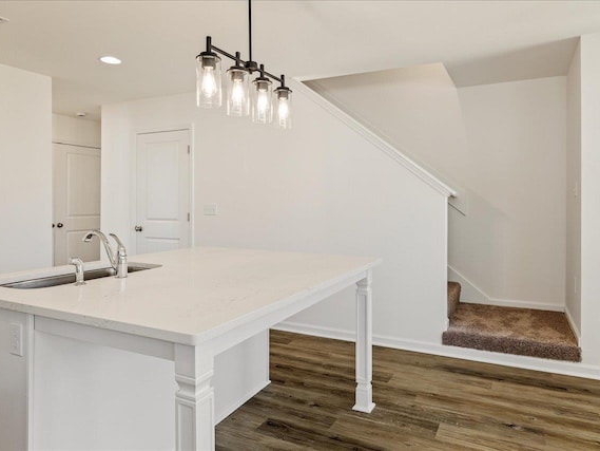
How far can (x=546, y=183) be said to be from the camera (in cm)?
379

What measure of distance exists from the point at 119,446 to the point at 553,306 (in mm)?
3765

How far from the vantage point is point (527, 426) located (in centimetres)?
217

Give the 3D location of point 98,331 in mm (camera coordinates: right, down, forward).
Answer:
(-602, 316, 1253)

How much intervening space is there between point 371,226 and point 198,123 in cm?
216

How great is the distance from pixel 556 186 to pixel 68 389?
4.04m

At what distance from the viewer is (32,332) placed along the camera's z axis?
4.56 ft

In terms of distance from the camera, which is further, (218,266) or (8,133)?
(8,133)

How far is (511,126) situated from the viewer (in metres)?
3.91

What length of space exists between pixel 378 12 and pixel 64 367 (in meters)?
2.42

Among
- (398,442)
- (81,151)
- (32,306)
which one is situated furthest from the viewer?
(81,151)

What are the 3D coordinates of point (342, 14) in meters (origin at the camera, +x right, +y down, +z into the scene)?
(0.26, -1.29, 2.52)

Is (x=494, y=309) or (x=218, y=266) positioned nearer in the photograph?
(x=218, y=266)

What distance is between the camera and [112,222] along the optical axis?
16.3 ft

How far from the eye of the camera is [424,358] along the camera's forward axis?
3188 mm

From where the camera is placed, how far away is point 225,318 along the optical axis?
3.94ft

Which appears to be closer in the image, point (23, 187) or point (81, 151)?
point (23, 187)

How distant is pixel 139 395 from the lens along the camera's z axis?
1753 mm

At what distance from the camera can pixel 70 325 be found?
1.31 metres

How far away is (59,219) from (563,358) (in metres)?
5.76

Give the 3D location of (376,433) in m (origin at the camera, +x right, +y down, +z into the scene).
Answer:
(0.40, 1.08, 2.12)

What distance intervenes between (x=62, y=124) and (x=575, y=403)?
617cm

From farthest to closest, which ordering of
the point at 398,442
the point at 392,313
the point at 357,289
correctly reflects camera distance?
1. the point at 392,313
2. the point at 357,289
3. the point at 398,442
